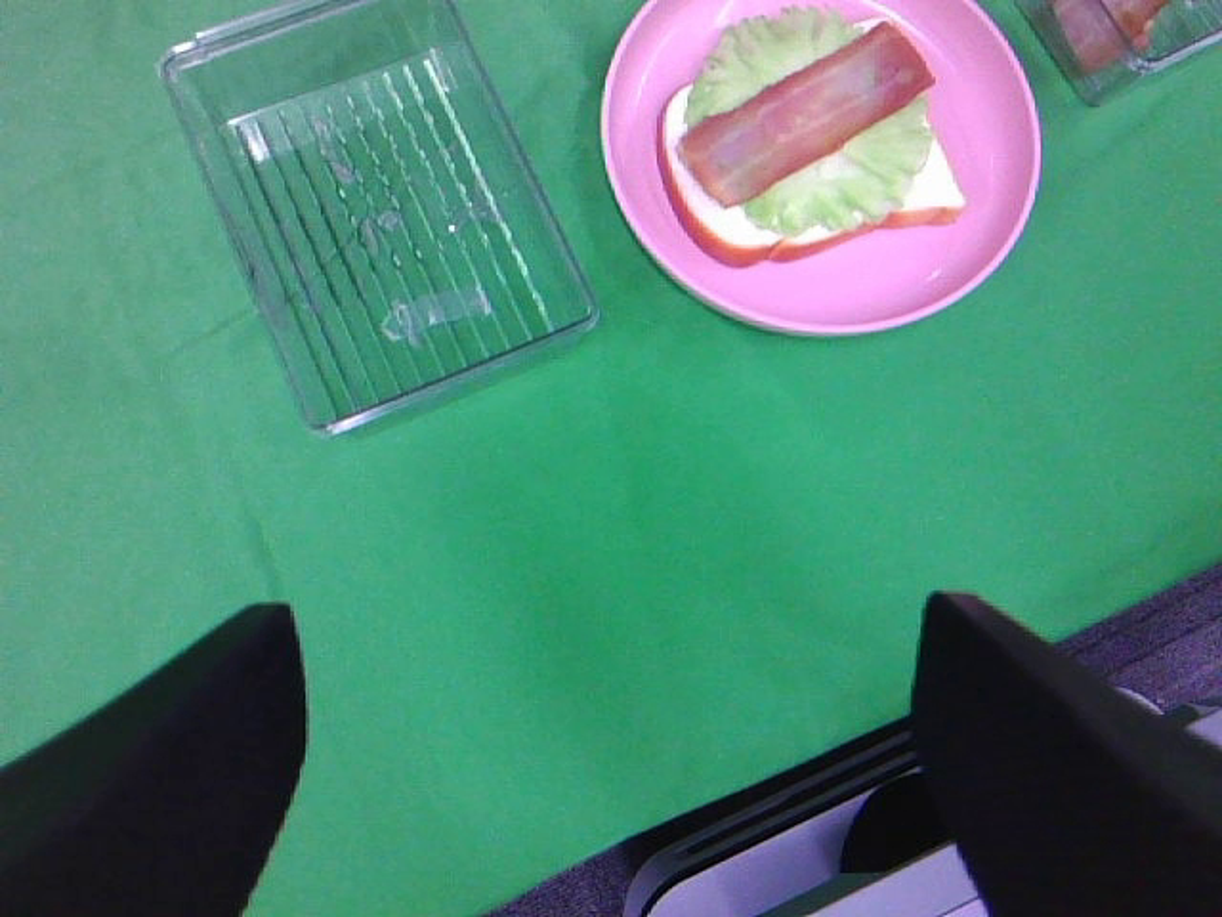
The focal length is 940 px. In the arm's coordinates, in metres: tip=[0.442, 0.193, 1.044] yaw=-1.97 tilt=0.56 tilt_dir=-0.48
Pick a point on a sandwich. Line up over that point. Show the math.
Sandwich: at (799, 148)
Where the gripper would land: (554, 620)
Error right in the image ~ 0.110 m
Error up in the image ~ 0.221 m
Image right, in the arm's axes = (cos(yaw), sin(yaw)) = (cos(-1.97), sin(-1.97)) = (-0.389, -0.921)
Image up, in the arm's axes = (-sin(yaw), cos(yaw)) = (0.921, -0.389)
Move = error right * image right + error up * image up = 0.110 * (-0.389, -0.921) + 0.221 * (0.921, -0.389) = (0.161, -0.187) m
Target = tip + move = (0.442, 0.193) + (0.161, -0.187) = (0.603, 0.006) m
Distance to move = sqrt(0.161**2 + (-0.187)**2) = 0.247 m
Lined up already (within 0.02 m)? 0.247 >= 0.02, so no
